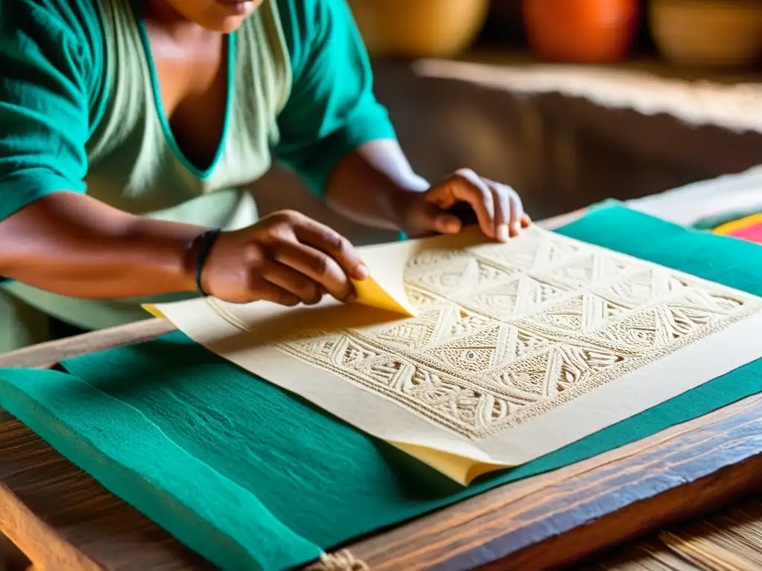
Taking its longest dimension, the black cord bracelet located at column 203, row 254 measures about 0.06 m.
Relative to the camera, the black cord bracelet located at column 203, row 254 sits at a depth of 1.32 m.
